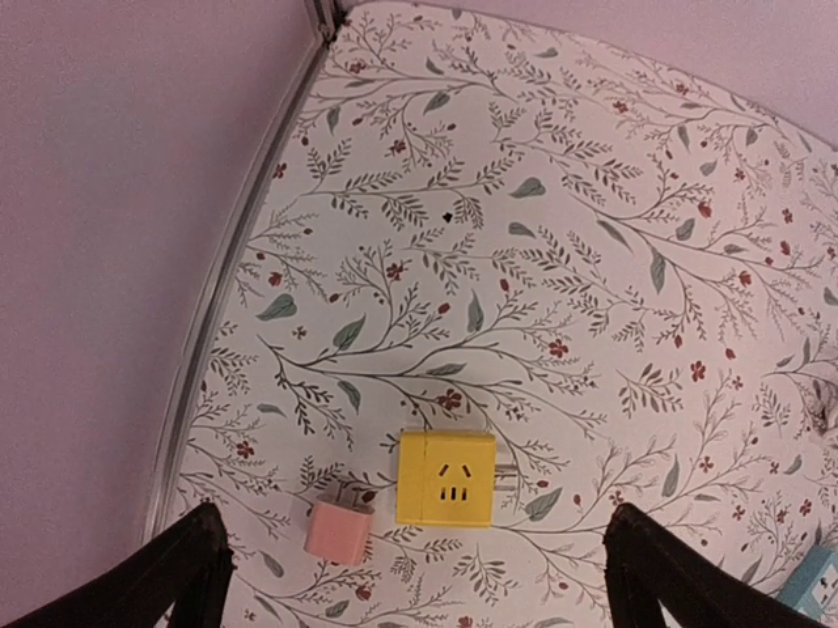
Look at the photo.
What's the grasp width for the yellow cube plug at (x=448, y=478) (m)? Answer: 0.058
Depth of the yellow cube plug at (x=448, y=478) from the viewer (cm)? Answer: 25.4
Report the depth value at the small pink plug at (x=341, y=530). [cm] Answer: 27.9
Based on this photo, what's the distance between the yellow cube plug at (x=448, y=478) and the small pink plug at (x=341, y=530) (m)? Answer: 0.091
